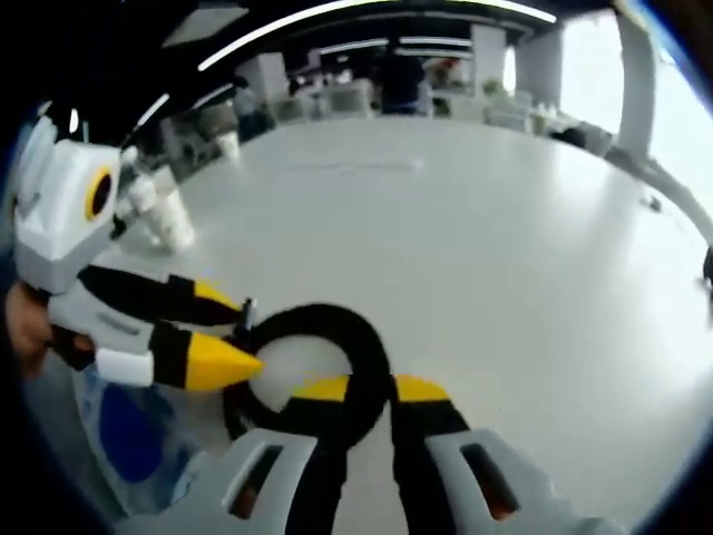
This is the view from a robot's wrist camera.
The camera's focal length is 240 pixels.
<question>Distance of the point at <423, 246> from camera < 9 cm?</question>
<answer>No.</answer>
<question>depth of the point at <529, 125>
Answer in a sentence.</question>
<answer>The distance between the camera and the point at <529, 125> comes out to 195.8 cm.</answer>
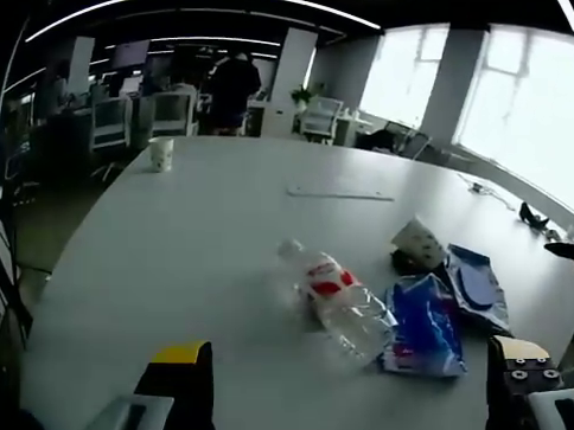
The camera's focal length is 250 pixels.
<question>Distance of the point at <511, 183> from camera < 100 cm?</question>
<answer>No.</answer>
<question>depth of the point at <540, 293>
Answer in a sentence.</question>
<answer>The distance between the camera and the point at <540, 293> comes out to 32.0 cm.</answer>
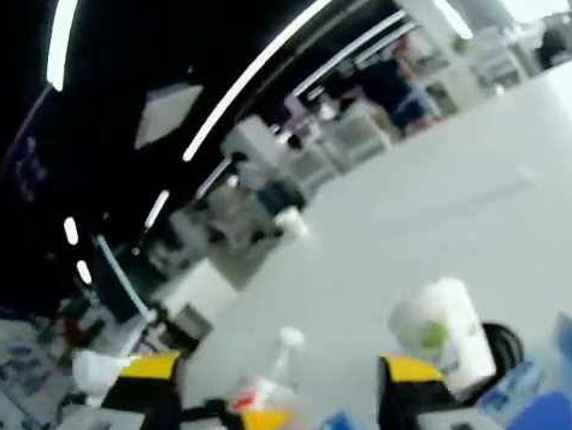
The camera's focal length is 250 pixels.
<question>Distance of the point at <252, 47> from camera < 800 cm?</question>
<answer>Yes.</answer>
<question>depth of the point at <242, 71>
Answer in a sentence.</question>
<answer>The distance between the camera and the point at <242, 71> comes out to 360.7 cm.</answer>
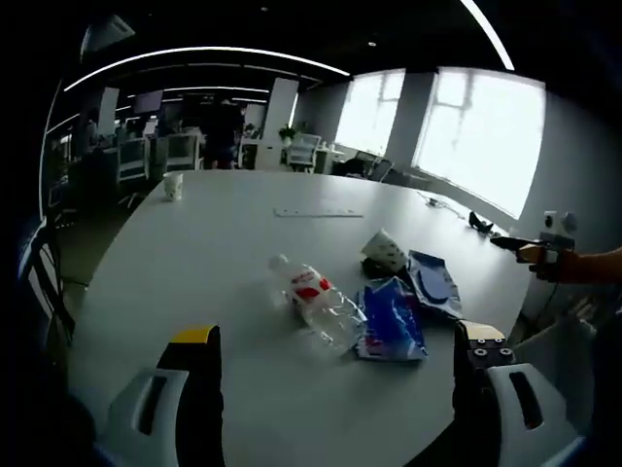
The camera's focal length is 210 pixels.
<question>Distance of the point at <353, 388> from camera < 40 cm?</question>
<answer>Yes.</answer>
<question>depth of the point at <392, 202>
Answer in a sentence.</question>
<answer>The distance between the camera and the point at <392, 202> comes out to 96.1 cm.</answer>
